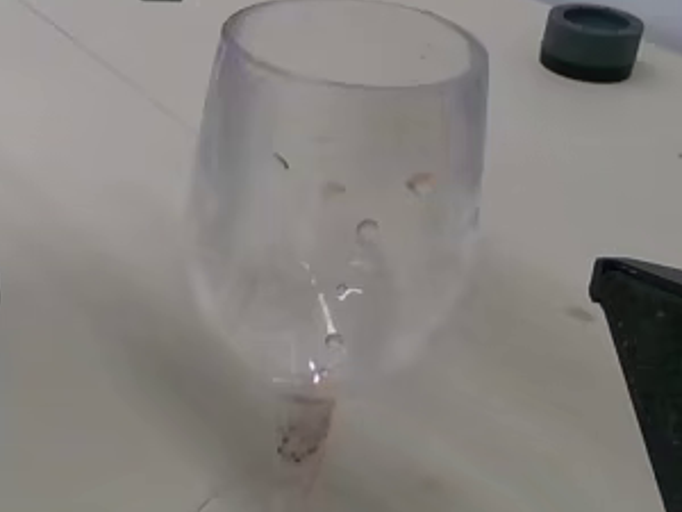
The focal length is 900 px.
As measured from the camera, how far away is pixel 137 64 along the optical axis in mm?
603

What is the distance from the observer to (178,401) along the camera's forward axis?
337 millimetres

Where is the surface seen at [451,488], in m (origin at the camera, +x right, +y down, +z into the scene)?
(0.036, 0.079, 0.322)

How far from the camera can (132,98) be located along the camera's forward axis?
556 millimetres

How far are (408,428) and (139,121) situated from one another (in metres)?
0.275

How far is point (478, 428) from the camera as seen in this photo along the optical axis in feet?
1.141

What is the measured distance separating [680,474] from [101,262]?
0.343 metres

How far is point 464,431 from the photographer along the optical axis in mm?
347

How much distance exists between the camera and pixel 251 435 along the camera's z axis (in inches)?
12.91

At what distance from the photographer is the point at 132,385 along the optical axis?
340 mm

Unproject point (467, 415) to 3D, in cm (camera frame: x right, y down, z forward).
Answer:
(4.6, 6.0, 35.4)

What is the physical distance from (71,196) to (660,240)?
0.982 feet

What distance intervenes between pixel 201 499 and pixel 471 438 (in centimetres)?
10.4

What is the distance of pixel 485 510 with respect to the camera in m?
0.316

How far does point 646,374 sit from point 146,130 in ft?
1.488

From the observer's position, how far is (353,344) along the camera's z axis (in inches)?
8.19

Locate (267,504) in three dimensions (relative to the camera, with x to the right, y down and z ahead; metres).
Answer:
(-0.026, 0.083, 0.304)
